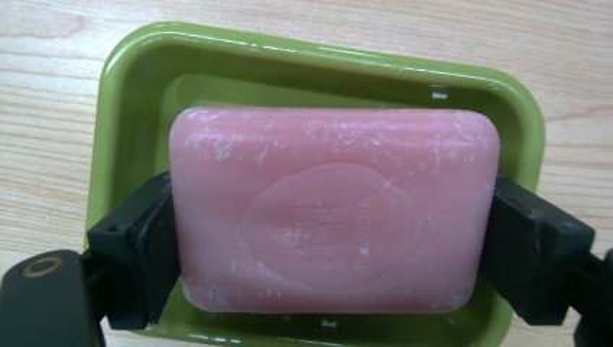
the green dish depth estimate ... 10 cm
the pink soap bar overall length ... 7 cm
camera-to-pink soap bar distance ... 7 cm
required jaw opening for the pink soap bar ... 5 cm
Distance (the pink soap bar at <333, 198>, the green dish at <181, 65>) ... 7 cm
